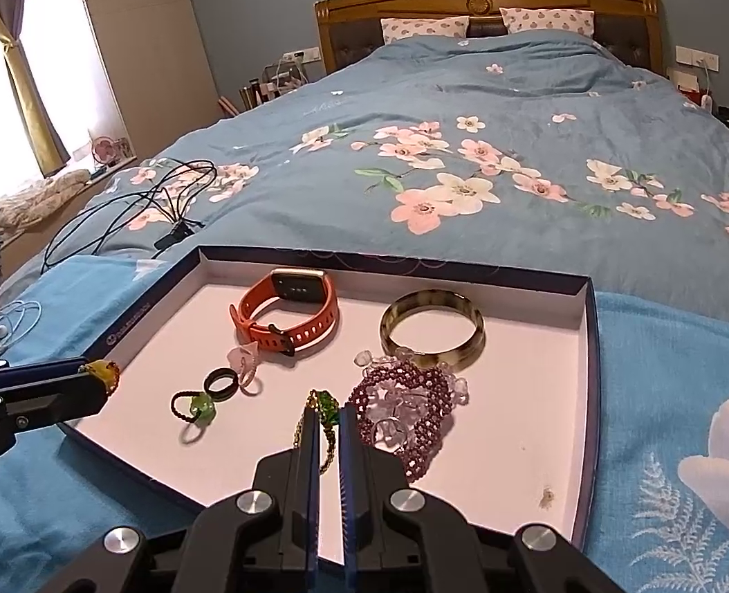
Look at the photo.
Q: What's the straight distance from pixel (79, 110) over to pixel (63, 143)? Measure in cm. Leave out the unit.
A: 25.8
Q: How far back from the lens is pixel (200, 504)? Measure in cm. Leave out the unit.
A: 14.8
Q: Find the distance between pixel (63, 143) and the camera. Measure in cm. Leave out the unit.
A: 195.0
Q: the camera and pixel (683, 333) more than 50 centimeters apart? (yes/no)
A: no
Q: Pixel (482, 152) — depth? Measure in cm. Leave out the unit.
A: 70.0
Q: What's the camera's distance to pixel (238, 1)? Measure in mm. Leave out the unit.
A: 2139
